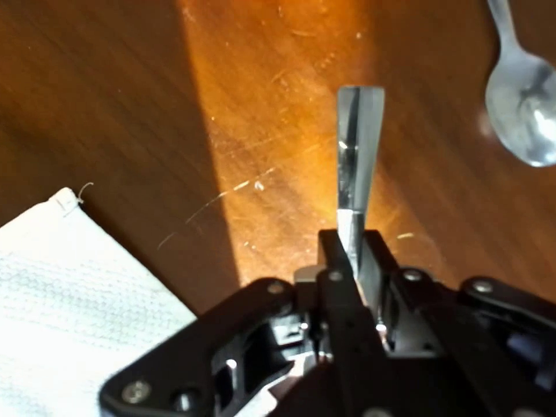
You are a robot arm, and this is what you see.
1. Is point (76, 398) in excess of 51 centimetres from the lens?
no
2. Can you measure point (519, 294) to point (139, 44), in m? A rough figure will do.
About 0.17 metres apart.
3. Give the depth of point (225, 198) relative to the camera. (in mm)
208 millimetres, roughly.
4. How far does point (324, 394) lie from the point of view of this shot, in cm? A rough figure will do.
About 8 centimetres.
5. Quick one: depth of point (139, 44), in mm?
Roughly 182 millimetres.
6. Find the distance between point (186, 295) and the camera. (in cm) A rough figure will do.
23 centimetres, roughly.
